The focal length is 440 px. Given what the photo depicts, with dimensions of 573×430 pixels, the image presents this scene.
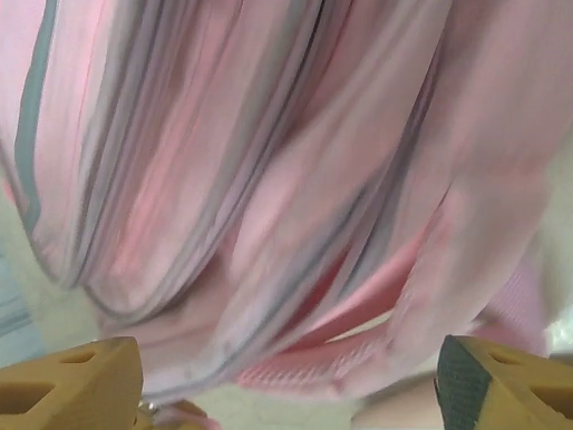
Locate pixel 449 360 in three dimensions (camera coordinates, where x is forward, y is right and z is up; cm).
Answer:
(9.0, 3.3, -3.0)

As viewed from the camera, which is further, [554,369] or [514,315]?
[514,315]

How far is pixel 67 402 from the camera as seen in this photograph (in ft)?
0.219

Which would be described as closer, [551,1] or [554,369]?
[554,369]

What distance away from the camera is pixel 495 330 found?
0.566ft

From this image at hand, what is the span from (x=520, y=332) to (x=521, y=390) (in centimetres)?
11.7

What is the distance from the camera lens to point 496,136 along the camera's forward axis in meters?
0.128

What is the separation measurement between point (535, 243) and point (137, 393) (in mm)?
148

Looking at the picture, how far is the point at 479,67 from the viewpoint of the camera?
0.124 metres

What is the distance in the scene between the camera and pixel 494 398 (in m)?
0.072

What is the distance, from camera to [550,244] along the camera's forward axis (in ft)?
0.535

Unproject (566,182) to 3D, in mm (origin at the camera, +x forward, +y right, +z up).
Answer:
(153, 99, 12)

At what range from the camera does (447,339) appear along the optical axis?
0.091 meters

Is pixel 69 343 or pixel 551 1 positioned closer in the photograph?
pixel 551 1

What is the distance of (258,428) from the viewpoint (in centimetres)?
33.9

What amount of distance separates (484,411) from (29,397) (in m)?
0.076
